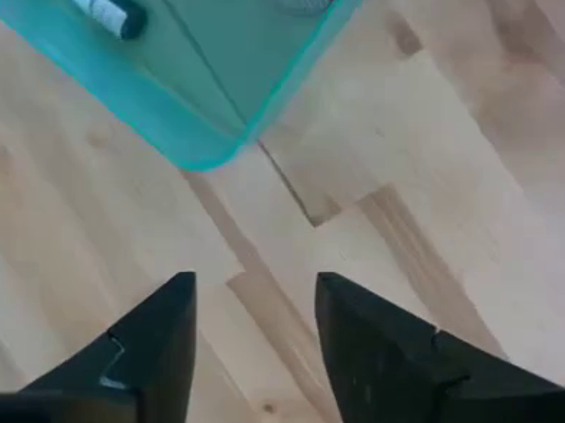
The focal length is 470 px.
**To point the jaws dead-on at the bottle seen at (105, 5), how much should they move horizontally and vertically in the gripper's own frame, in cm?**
6.9 cm to the left; 7.4 cm up.

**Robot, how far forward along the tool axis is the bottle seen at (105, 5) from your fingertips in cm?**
16.1 cm.

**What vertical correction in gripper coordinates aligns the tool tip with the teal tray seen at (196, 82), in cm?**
3.6 cm up.

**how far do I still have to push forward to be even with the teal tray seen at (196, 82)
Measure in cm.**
15.8 cm.

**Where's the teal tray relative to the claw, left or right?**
Left.

